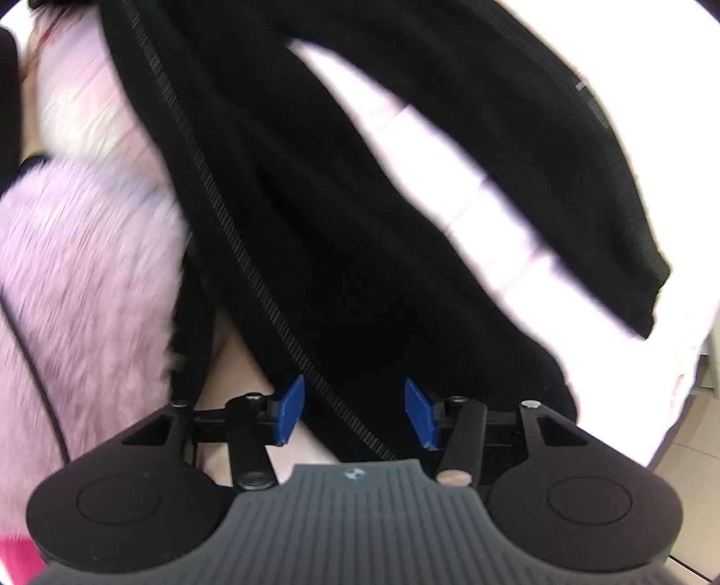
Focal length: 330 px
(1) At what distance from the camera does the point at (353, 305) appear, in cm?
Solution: 22.1
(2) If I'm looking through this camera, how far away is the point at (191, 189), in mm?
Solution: 194
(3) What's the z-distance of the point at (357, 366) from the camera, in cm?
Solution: 22.1
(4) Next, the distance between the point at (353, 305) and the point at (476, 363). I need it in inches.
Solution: 3.6
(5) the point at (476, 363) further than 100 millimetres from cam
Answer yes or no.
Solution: Yes
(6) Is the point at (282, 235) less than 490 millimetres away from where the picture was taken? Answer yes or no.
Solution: Yes
